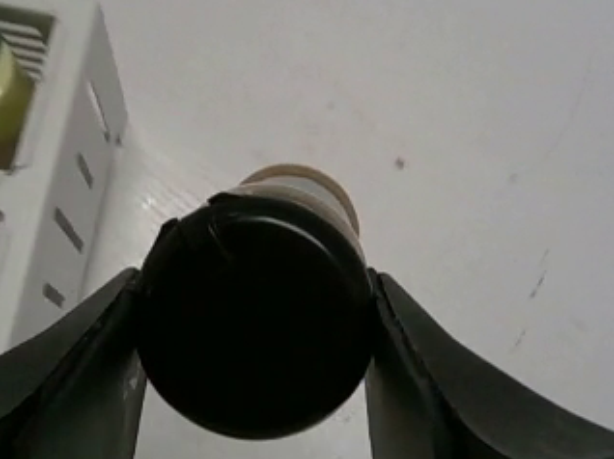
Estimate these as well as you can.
> Do you see a black-lidded spice jar anywhere? Write 1 for yes and 0 for no.
1
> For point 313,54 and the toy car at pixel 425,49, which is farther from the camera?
no toy car in view
> Check: point 543,348 nearer than 22 centimeters to camera? Write 1 for yes and 0 for no.
0
